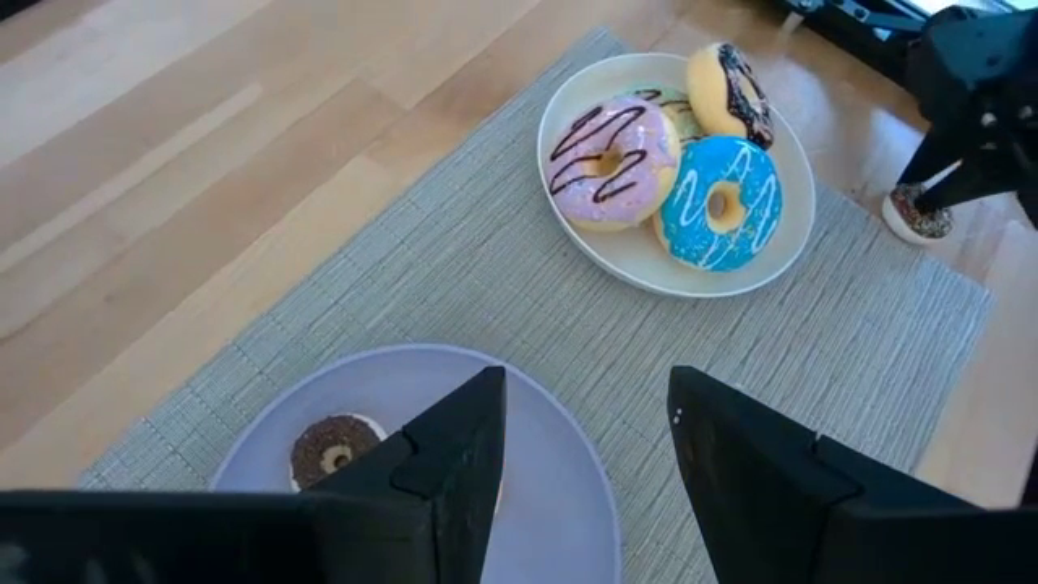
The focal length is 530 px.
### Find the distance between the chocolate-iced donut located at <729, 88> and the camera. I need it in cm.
Maybe 32.8 cm.

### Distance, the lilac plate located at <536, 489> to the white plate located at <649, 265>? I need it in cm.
I get 15.2 cm.

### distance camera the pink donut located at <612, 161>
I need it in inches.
About 12.7 in from the camera.

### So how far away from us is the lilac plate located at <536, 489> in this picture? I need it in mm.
I'd say 273 mm.

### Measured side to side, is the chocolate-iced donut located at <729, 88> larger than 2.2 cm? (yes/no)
yes

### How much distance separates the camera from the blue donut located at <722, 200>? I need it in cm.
Estimated at 32.1 cm.

